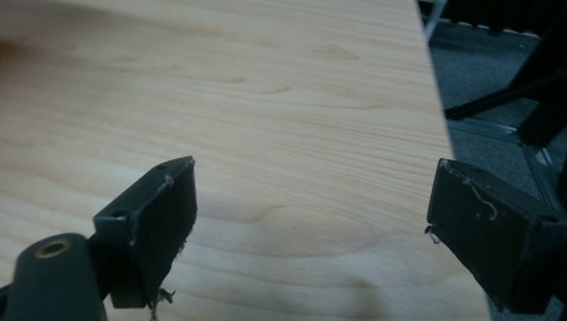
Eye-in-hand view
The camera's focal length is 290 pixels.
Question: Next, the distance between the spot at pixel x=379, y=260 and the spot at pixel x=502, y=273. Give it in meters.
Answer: Close to 0.063 meters.

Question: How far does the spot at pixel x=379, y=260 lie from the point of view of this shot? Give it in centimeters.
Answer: Somewhere near 12.7 centimeters.

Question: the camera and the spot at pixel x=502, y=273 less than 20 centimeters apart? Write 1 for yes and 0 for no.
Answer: 1

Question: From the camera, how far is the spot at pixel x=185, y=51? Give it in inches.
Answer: It's 9.1 inches away.

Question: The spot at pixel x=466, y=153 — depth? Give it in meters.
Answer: That's 1.111 meters.

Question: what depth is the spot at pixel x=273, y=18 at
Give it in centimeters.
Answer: I'd say 28.6 centimeters.

